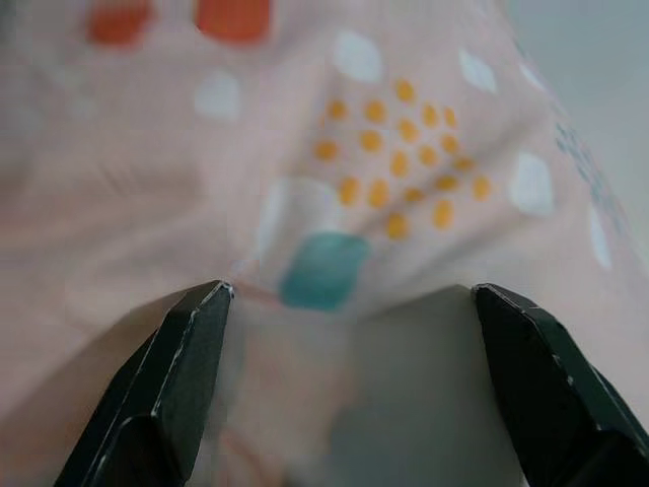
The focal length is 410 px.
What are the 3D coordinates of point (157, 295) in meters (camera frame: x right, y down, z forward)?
(-0.041, 0.013, 0.099)

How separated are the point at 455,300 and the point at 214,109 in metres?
0.083

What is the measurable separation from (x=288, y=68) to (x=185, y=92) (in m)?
0.028

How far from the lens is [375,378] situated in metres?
0.104

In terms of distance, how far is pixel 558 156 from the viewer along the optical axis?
141mm

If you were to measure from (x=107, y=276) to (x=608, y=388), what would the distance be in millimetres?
104

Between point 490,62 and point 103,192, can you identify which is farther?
point 490,62

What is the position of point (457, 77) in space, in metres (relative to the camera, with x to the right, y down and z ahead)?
(0.044, -0.056, 0.138)

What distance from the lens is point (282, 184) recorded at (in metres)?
0.109

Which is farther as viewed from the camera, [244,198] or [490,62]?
[490,62]

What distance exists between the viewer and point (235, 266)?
104mm

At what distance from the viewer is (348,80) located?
0.122 meters

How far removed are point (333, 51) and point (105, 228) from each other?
0.080 metres

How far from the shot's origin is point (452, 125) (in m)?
0.129

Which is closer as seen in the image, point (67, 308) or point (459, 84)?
point (67, 308)

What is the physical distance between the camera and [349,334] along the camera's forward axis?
0.107 m

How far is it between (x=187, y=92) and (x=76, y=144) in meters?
0.030

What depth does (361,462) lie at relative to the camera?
0.092 m

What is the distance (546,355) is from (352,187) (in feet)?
0.202

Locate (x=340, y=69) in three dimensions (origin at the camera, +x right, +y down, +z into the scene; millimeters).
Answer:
(4, -51, 122)

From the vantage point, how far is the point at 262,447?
0.093 meters
